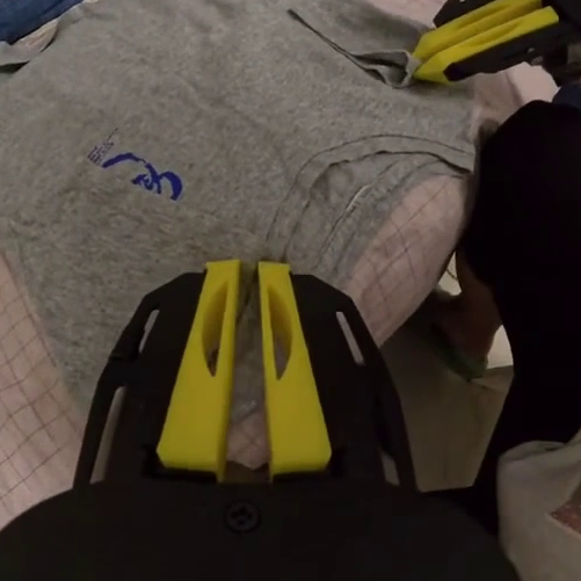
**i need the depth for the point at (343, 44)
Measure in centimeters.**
30.7 centimeters

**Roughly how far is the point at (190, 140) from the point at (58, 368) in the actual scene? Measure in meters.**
0.219 meters

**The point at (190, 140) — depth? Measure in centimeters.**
25.9 centimeters

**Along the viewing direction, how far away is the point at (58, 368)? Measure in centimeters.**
19.9 centimeters

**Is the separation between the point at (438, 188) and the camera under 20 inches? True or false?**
True

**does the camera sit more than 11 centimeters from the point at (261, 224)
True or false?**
True

